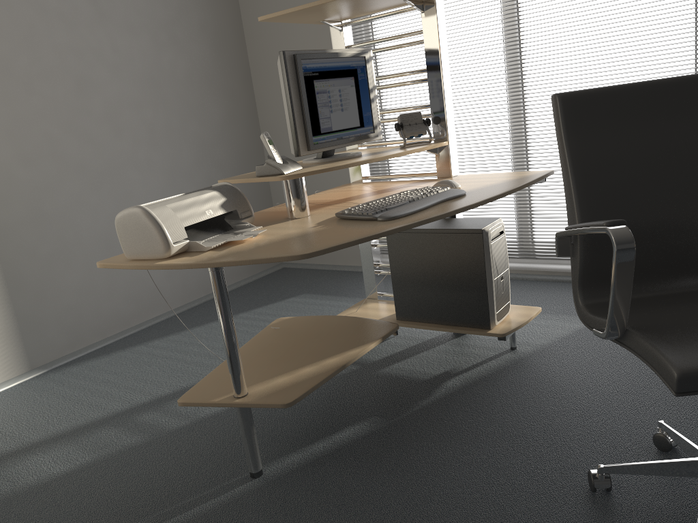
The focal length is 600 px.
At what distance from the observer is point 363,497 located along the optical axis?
1739mm

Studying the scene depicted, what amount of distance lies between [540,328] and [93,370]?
2.17m

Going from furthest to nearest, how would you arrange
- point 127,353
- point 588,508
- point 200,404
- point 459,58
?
point 459,58
point 127,353
point 200,404
point 588,508

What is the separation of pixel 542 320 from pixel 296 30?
2.41 meters

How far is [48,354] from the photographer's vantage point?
3106 mm

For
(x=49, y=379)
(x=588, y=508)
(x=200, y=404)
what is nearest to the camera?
(x=588, y=508)

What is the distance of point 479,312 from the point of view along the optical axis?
2.46m

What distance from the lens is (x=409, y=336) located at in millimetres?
2866

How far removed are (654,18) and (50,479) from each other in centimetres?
326

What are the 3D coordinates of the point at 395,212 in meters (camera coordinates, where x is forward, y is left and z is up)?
(1.89, -0.15, 0.15)

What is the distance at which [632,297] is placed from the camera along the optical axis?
1589 millimetres

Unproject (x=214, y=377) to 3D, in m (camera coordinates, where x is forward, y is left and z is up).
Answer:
(2.01, 0.45, -0.39)

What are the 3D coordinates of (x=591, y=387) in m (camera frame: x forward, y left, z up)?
(2.17, -0.87, -0.45)

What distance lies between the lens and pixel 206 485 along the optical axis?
74.9 inches

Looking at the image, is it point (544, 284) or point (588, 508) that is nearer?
point (588, 508)

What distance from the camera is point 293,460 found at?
198 centimetres

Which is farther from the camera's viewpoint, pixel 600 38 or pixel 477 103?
pixel 477 103

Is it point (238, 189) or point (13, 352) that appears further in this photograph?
point (13, 352)

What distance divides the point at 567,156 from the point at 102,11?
2.80 m

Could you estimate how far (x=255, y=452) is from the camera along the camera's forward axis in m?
1.89

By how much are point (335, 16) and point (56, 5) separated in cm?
156

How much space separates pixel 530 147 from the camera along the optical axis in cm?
344

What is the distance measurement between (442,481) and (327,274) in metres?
2.48
